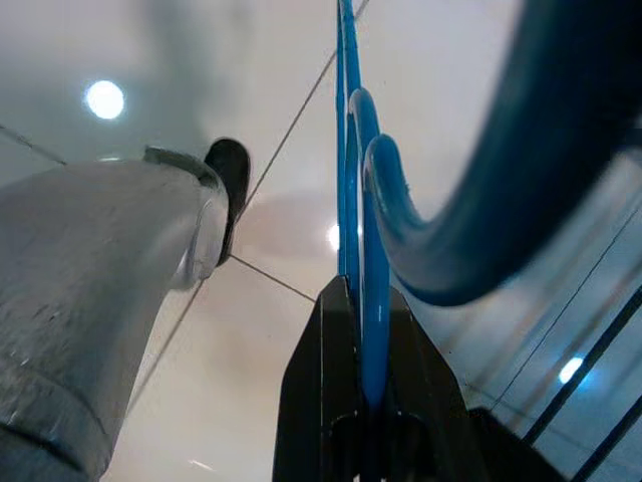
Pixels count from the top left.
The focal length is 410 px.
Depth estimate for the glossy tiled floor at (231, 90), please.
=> 22.0 inches.
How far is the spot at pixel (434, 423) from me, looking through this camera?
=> 2.4 inches.
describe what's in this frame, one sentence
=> A black gripper closes around thin blue curved pieces that look like plastic hangers, above a shiny pale tiled floor with a thick grey tube-like object on the left and dark thin bars at lower right.
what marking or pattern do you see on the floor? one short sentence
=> Thin dark joint lines divide it into large pale tiles.
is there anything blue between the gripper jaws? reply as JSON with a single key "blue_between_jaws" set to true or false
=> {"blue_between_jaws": true}
